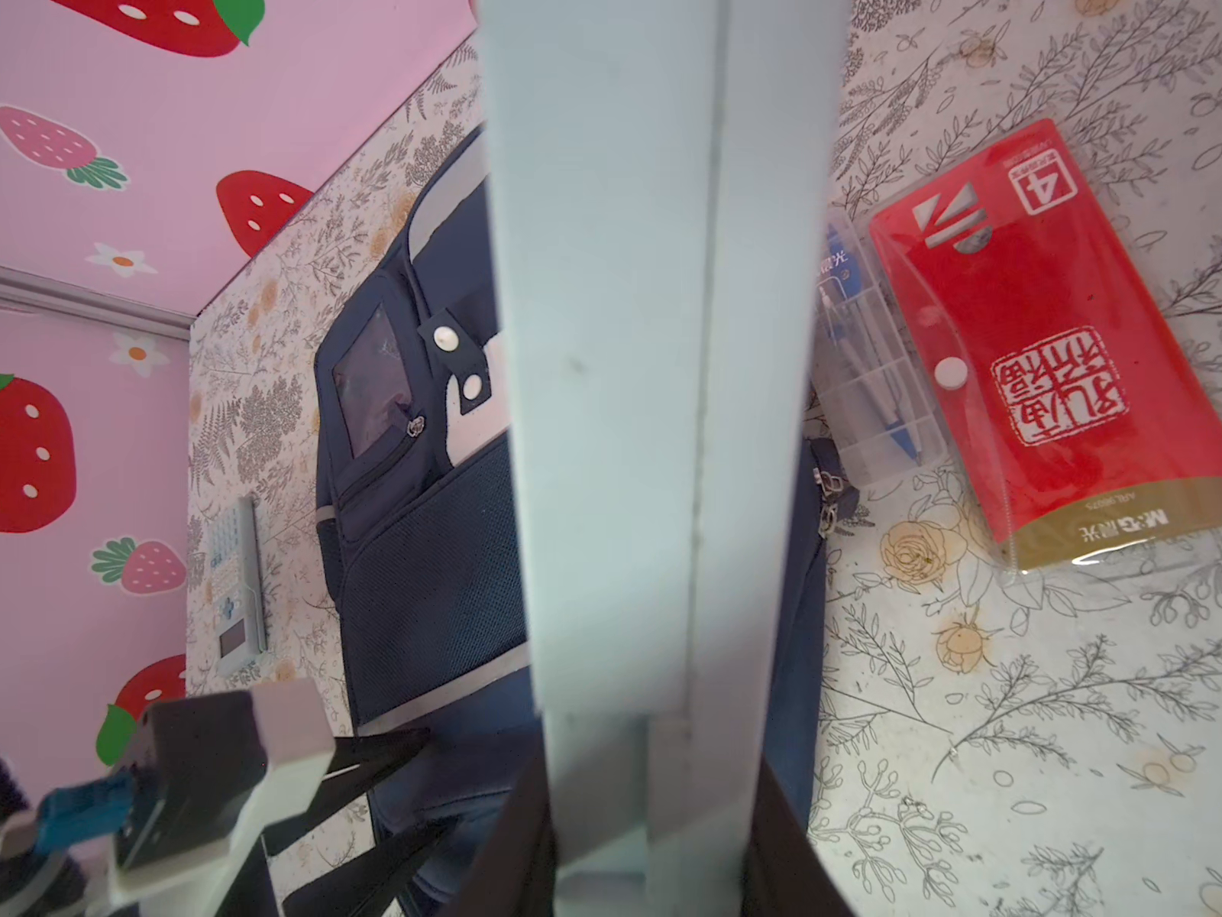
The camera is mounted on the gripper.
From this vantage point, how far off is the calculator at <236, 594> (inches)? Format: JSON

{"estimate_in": 21.1}

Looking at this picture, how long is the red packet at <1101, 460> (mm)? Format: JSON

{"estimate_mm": 165}

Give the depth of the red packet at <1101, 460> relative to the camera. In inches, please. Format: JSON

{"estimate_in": 7.8}

